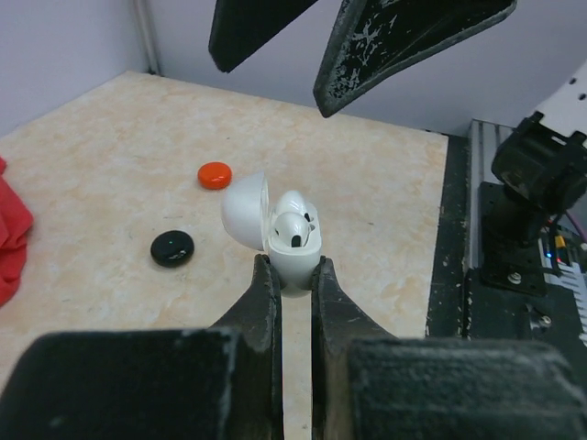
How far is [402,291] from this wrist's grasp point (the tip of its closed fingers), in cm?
28.2

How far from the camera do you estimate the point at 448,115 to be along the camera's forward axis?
27.51 inches

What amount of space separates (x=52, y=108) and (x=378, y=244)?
64.4 cm

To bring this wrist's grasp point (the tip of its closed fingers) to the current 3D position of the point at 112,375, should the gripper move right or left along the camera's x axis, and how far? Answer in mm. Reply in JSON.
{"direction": "left", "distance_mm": 18}

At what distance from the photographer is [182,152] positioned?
57.7 cm

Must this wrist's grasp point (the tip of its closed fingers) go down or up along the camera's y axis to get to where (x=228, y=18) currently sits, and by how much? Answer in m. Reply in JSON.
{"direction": "up", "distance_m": 0.104}

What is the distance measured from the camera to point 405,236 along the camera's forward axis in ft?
1.52

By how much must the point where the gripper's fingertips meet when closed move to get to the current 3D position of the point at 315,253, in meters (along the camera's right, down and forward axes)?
(0.006, -0.007, -0.018)

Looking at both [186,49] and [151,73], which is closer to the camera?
[186,49]

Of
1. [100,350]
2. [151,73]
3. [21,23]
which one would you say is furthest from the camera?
[151,73]

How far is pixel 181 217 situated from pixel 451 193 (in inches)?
15.68

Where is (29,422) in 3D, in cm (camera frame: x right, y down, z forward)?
(-2.3, 1.7, 3.1)

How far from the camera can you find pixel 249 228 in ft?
0.42

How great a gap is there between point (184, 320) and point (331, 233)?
20.4 centimetres

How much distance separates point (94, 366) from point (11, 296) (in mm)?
442

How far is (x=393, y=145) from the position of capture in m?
0.62

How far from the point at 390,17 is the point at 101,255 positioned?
1.364ft

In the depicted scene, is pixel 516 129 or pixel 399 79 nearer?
pixel 516 129

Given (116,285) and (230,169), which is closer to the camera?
(116,285)

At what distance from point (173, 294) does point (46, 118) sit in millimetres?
484

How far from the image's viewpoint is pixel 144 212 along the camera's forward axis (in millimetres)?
473

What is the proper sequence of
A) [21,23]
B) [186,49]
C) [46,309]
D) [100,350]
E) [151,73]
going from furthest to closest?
[151,73] → [186,49] → [21,23] → [46,309] → [100,350]

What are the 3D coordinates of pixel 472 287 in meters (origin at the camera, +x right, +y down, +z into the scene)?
(0.199, 0.076, 0.405)

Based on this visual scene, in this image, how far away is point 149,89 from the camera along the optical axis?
738 millimetres

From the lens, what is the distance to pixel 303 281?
11.4 cm

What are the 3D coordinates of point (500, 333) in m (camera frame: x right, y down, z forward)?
(0.207, 0.115, 0.363)

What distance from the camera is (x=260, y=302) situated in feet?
0.31
